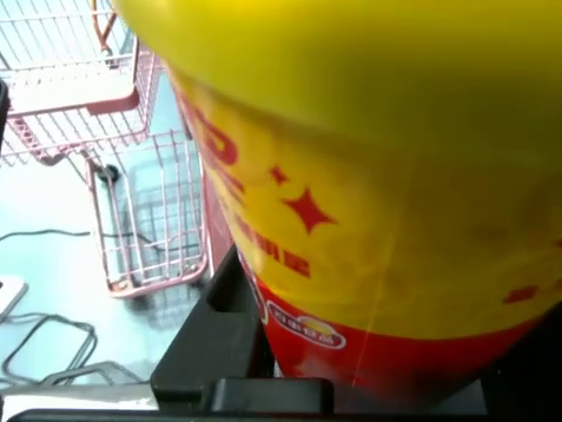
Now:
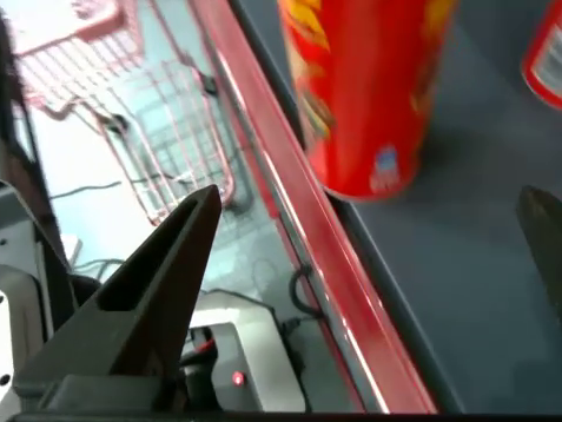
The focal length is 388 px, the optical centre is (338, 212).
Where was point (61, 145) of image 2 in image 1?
[43, 186]
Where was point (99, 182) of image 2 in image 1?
[69, 228]
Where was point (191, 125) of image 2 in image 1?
[181, 192]
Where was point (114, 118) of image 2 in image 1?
[108, 168]
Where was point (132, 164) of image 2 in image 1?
[110, 216]
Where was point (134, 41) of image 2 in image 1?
[142, 120]
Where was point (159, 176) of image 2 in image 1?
[133, 236]
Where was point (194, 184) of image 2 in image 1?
[166, 253]
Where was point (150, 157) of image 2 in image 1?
[129, 215]
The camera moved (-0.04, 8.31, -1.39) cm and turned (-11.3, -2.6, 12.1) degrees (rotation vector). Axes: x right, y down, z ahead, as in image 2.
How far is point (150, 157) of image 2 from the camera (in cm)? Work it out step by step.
Same point in image 1: (129, 215)
Lens distortion: small
Without the rotation = (129, 215) rotated by (11.3, 2.6, -12.1) degrees = (147, 181)
Parallax in y = 181 − 157 = 24 px
Pixels from centre = 181 − 212 = -31 px
Depth = (focal length × move down − pixels from centre × move ahead) ÷ parallax = (388 × 8.31 − (-31) × (-1.39)) ÷ 24 = (3224.28 − 43.09) ÷ 24 = 3181.19 ÷ 24 = 132.5 cm
